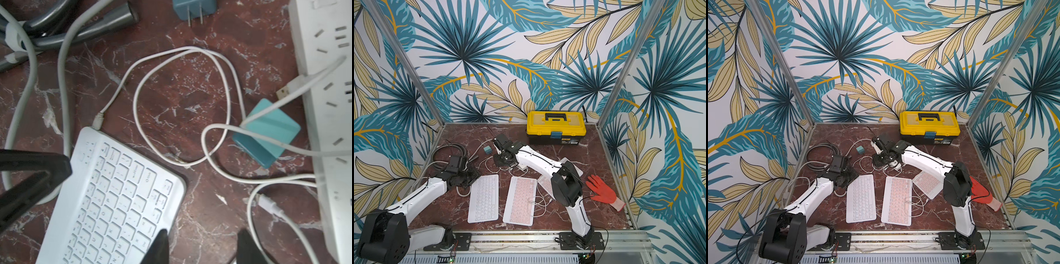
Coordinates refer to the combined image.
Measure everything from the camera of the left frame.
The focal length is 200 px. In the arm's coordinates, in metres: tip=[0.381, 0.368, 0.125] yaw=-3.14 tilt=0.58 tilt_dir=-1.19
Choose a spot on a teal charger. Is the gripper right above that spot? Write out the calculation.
Teal charger: at (278, 124)
Spot straight below the gripper: (227, 189)
Gap right in the image ≈ 0.046 m
Gap up in the image ≈ 0.059 m
Image right, in the arm's axes = (cos(yaw), sin(yaw)) = (cos(-3.14), sin(-3.14)) = (-1.000, -0.002)
Image up, in the arm's axes = (-sin(yaw), cos(yaw)) = (0.002, -1.000)
Move = gap right × image right + gap up × image up = 0.046 × (-1.000, -0.002) + 0.059 × (0.002, -1.000) = (-0.046, -0.059) m
Goal = tip + move = (0.381, 0.368) + (-0.046, -0.059) = (0.335, 0.309) m
Length of the move = √((-0.046)² + (-0.059)²) = 0.075 m
Lined up (within 0.02 m)? 0.075 ≥ 0.02, so no
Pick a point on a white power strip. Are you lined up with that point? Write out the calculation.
White power strip: at (340, 137)
Spot straight below the gripper: (227, 189)
Gap right in the image ≈ 0.091 m
Gap up in the image ≈ 0.048 m
Image right, in the arm's axes = (cos(yaw), sin(yaw)) = (cos(-3.14), sin(-3.14)) = (-1.000, -0.002)
Image up, in the arm's axes = (-sin(yaw), cos(yaw)) = (0.002, -1.000)
Move = gap right × image right + gap up × image up = 0.091 × (-1.000, -0.002) + 0.048 × (0.002, -1.000) = (-0.091, -0.048) m
Goal = tip + move = (0.381, 0.368) + (-0.091, -0.048) = (0.290, 0.320) m
Length of the move = √((-0.091)² + (-0.048)²) = 0.103 m
Lined up (within 0.02 m)? 0.103 ≥ 0.02, so no
